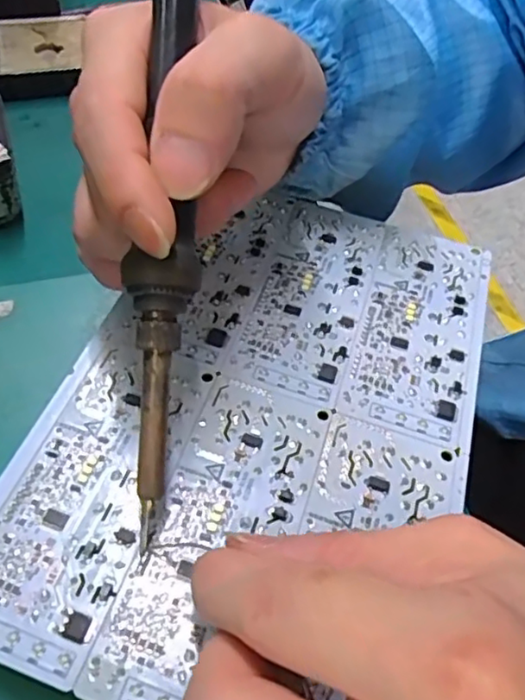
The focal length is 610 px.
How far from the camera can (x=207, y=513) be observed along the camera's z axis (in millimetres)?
184

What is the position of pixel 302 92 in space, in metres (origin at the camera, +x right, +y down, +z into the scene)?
(0.012, -0.076, 0.179)

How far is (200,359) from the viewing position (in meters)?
0.219

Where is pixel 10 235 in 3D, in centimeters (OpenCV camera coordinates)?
(-12.0, -5.5, 28.3)

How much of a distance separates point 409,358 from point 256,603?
0.127m

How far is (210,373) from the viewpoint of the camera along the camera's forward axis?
0.709 feet

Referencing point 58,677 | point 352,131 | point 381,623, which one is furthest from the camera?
point 352,131

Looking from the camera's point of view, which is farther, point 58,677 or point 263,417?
point 263,417

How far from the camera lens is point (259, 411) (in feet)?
0.684

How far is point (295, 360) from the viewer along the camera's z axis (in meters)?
0.223

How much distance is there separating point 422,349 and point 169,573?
122mm

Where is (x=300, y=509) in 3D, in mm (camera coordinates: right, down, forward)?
(11, 49, 188)

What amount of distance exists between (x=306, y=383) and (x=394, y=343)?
0.130ft

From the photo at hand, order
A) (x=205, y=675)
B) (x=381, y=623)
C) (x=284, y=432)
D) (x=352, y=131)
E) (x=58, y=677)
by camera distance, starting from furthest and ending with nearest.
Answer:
(x=352, y=131), (x=284, y=432), (x=58, y=677), (x=205, y=675), (x=381, y=623)

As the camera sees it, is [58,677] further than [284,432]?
No

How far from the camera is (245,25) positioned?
165 mm

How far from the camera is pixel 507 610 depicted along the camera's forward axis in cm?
10.7

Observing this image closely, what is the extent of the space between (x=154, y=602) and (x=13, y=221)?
19.6 centimetres

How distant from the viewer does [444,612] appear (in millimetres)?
107

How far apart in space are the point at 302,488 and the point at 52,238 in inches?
6.86

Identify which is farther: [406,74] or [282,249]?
[282,249]

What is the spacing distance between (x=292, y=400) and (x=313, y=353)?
22 millimetres

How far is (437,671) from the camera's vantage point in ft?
0.319
